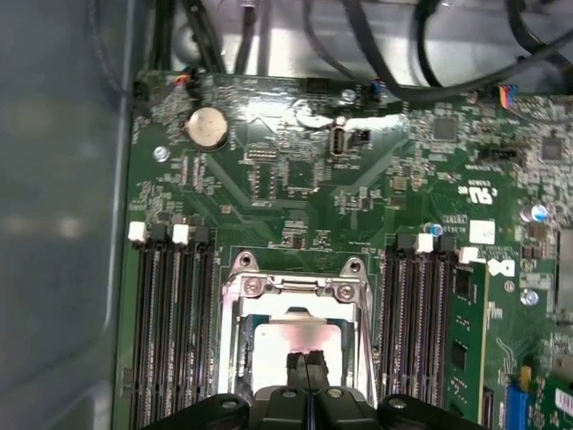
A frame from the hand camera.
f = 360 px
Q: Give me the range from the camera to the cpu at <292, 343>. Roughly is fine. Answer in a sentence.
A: Along the camera's viewing axis, the cpu at <292, 343> is 0.17m out.
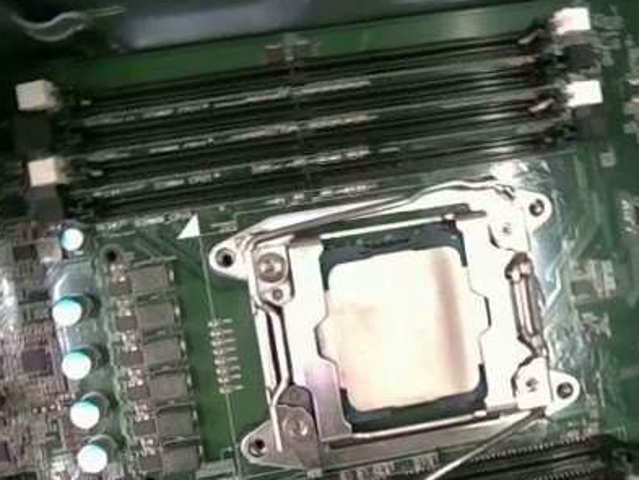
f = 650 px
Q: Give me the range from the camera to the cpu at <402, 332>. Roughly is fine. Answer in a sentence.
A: Along the camera's viewing axis, the cpu at <402, 332> is 0.18m out.
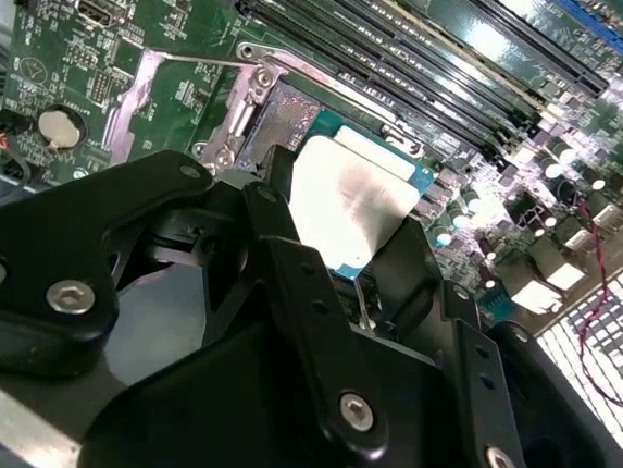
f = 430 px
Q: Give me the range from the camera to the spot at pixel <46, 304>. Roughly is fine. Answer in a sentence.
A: Along the camera's viewing axis, the spot at pixel <46, 304> is 0.06m out.
